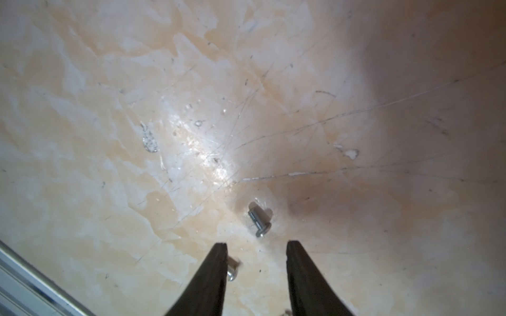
**Question:** What's the horizontal offset of the screw located at (262, 226) from the tool tip in this view, in m? Positive means right.
**Answer:** +0.005

**Question:** how far is the screw located at (262, 226) in front of gripper along the direction its pointing
I need it in m.
**Answer:** 0.022

